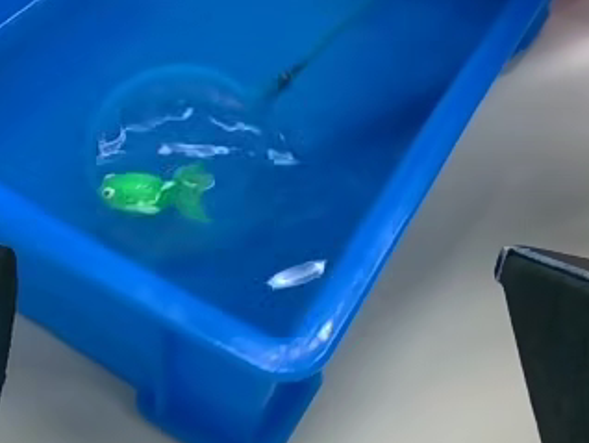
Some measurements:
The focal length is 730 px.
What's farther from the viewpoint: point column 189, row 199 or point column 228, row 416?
Point column 189, row 199.
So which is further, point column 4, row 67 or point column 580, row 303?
Point column 4, row 67.
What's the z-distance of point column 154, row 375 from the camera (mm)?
About 197 mm.
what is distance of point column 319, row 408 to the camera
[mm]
About 232 mm.
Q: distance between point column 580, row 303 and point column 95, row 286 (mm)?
About 114 mm.
